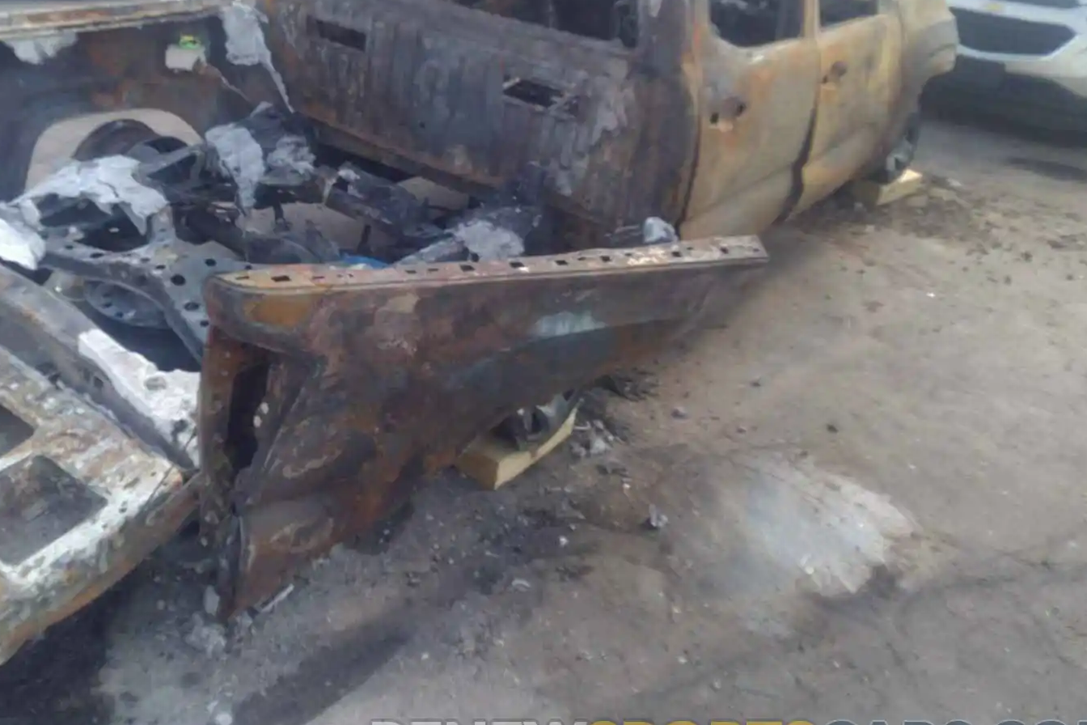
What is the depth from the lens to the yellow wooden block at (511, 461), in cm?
334.2
